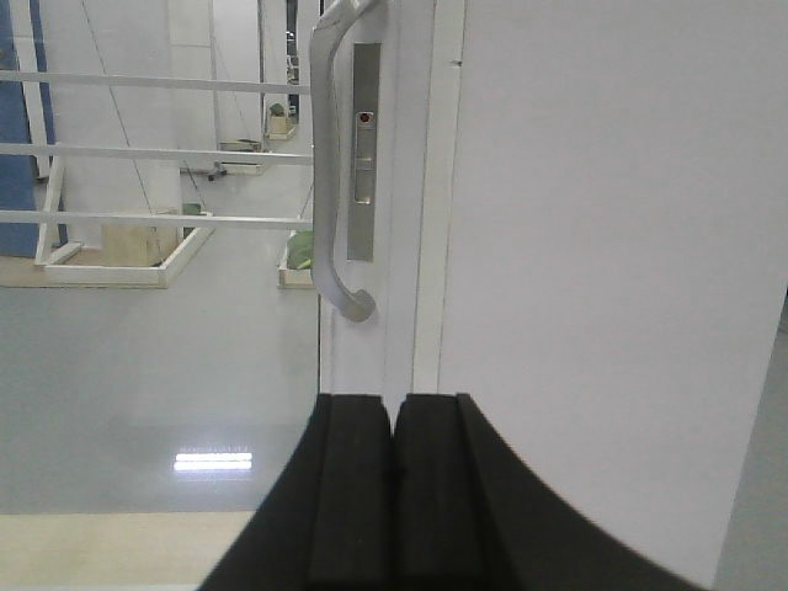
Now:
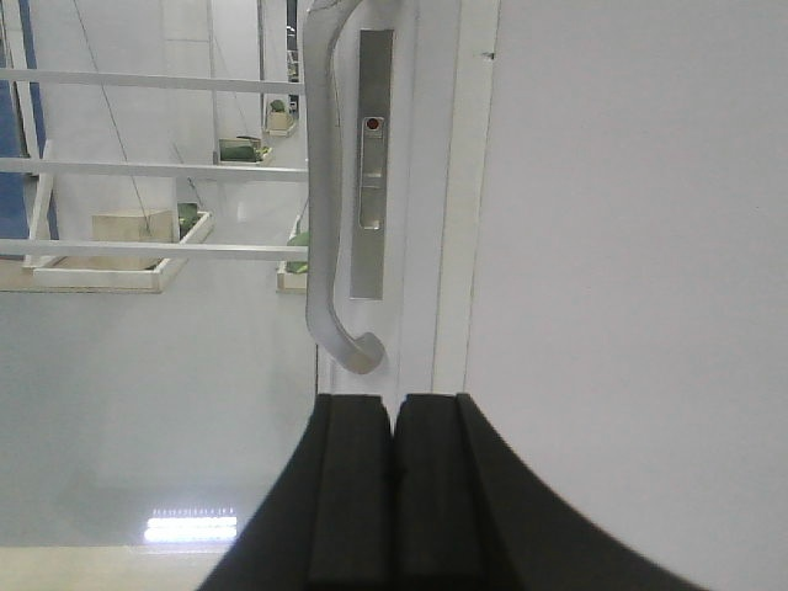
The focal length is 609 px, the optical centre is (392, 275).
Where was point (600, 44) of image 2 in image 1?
[545, 54]
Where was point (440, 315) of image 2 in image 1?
[420, 275]
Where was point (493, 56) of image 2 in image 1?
[460, 63]
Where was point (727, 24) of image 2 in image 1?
[646, 37]
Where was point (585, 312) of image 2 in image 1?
[539, 272]
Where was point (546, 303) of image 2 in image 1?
[507, 265]
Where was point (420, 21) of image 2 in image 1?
[401, 36]
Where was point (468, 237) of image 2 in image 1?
[442, 209]
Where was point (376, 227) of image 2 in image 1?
[367, 201]
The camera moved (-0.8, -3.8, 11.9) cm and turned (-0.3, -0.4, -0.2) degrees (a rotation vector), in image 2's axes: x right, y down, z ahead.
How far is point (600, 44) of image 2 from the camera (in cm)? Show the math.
Same point in image 1: (545, 54)
Lens distortion: small
With the camera's turn undone = (545, 54) rotated by (0.3, 0.4, 0.2) degrees = (551, 51)
Disparity in x = 551 - 600 = -49 px
Pixels from centre = 551 - 392 = 159 px
Depth = (focal length * move right - pixels from centre * move ahead) / disparity = (609 * (-0.8) - 159 * 11.9) / (-49) = (-487.2 - 1892.1) / (-49) = -2379.3 / (-49) = 48.6 cm
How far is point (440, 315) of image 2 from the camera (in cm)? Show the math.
Same point in image 1: (420, 275)
Lens distortion: small
With the camera's turn undone = (420, 275) rotated by (0.3, 0.4, 0.2) degrees = (424, 272)
Disparity in y = 272 - 315 = -43 px
Pixels from centre = 272 - 275 = -3 px
Depth = (focal length * move down - pixels from centre * move ahead) / disparity = (609 * (-3.8) - (-3) * 11.9) / (-43) = (-2314.2 - (-35.7)) / (-43) = -2278.5 / (-43) = 53.0 cm
